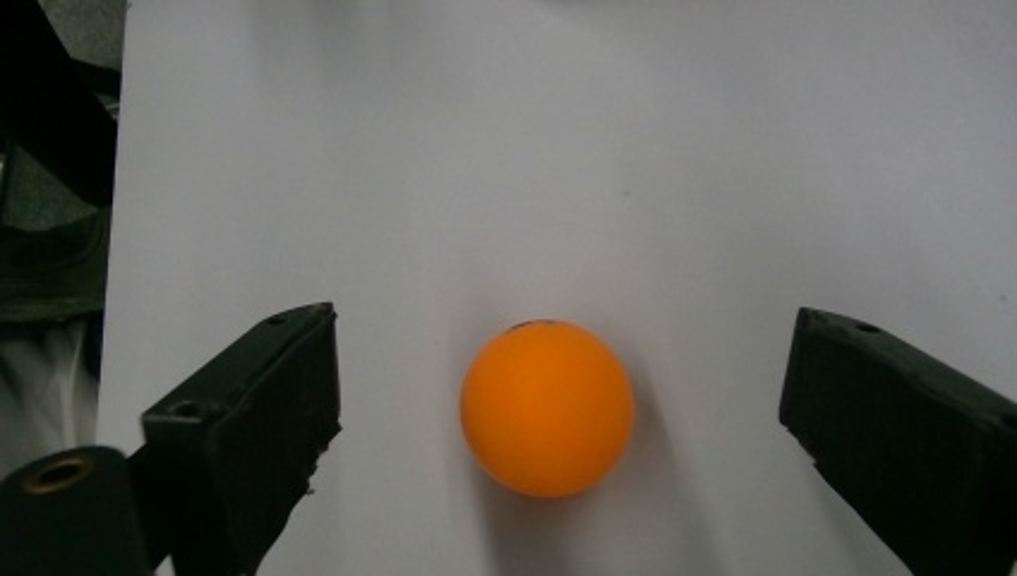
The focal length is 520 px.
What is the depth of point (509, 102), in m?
0.181
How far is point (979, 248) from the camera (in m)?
0.144
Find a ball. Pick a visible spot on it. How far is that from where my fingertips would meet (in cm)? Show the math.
Where the fingertips would meet: at (549, 318), depth ~ 11.2 cm
Ball: at (548, 404), depth ~ 11.0 cm
Forward = object depth - fingertip depth = 11.0 - 11.2 = -0.2 cm
Right of the fingertips ~ 0.0 cm
Down from the fingertips ~ 1.8 cm
Distance = sqrt(forward**2 + right**2 + down**2) = sqrt((-0.2)**2 + 0.0**2 + 1.8**2) = 1.8 cm
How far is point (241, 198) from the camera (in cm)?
18.0
